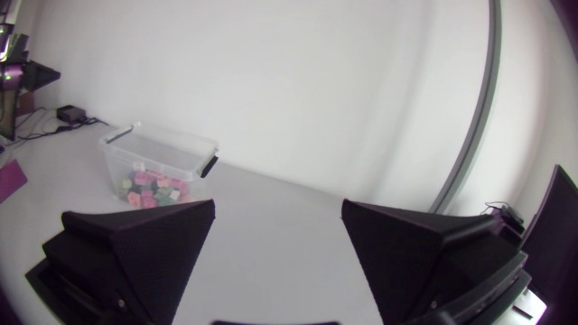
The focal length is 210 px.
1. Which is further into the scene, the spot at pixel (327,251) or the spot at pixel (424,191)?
spot at pixel (424,191)
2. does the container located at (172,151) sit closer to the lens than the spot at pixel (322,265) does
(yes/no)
no
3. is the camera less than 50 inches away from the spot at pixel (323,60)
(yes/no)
yes
